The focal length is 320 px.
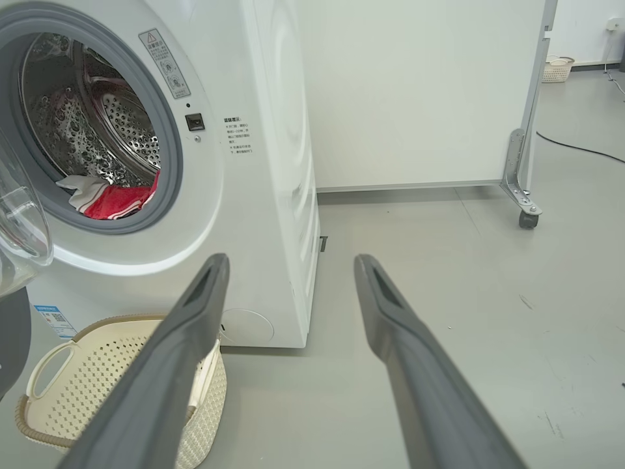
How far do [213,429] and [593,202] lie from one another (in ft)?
3.711

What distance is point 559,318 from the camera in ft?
2.028

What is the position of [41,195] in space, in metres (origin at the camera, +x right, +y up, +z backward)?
(-0.452, 0.068, -0.484)

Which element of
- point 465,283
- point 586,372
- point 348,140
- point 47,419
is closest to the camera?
point 47,419

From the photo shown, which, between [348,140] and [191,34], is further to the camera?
[348,140]

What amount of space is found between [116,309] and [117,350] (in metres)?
0.077

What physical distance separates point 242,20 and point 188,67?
84 millimetres

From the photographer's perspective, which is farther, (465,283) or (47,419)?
(465,283)

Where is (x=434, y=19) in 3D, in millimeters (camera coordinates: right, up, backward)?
(290, 516, -819)

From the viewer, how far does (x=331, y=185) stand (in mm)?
1054

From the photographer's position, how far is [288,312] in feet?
1.771

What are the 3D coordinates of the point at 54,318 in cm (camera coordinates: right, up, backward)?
(-55.0, -17.8, -60.2)

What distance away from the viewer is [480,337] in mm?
598

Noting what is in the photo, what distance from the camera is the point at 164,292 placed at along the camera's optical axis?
536 mm

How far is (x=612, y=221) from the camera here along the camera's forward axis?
0.868m

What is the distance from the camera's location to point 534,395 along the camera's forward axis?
0.493 meters

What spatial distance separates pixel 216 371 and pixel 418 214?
77.2 cm

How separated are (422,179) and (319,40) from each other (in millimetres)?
486

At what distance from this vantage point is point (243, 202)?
435 mm

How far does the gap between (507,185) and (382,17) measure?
57.2cm

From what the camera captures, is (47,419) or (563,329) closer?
(47,419)

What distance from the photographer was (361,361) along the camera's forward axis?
57.3 centimetres

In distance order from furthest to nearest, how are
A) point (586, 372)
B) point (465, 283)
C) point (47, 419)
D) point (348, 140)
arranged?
1. point (348, 140)
2. point (465, 283)
3. point (586, 372)
4. point (47, 419)
